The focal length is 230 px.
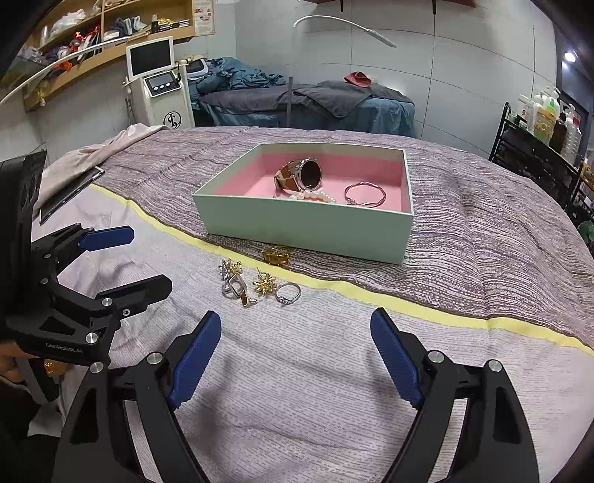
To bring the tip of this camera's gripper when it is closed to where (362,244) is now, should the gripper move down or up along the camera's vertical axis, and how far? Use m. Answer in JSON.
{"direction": "up", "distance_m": 0.041}

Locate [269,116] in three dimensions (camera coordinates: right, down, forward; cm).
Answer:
(-14.0, -67.9, 101.0)

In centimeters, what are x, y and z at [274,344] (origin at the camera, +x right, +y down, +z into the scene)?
(-1.4, 6.0, 13.5)

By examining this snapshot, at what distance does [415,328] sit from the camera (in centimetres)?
13.2

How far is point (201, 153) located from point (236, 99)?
1.12 meters

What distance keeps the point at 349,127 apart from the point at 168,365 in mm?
951

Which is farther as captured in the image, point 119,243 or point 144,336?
point 119,243

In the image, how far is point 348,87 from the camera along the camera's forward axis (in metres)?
0.75

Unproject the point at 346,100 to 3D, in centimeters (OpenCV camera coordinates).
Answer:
(19.5, -58.2, 73.5)

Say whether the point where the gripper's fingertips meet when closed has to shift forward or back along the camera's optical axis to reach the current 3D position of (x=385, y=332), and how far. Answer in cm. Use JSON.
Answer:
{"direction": "back", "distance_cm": 3.8}

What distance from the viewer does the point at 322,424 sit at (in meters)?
0.09

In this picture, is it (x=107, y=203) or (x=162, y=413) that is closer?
(x=162, y=413)

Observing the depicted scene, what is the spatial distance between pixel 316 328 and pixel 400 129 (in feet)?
3.54

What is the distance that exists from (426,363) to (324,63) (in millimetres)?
1931

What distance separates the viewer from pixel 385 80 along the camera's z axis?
1067 mm

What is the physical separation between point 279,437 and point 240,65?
221.2 centimetres

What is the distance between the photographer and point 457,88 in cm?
75.6

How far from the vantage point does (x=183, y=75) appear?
1.03 meters

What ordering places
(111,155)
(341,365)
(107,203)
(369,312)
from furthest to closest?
(111,155), (107,203), (369,312), (341,365)

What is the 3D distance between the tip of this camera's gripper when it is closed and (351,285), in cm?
5.3

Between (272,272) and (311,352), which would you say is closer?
(311,352)

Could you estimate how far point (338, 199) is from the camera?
0.26m

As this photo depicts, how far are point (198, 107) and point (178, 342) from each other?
2.08 m

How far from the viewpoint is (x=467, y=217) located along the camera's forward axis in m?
0.21

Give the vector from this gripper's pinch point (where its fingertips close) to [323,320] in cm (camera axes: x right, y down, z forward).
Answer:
(1.6, 1.0, 1.7)

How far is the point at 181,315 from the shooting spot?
15.7cm

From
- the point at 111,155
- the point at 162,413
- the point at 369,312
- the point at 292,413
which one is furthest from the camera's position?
the point at 111,155
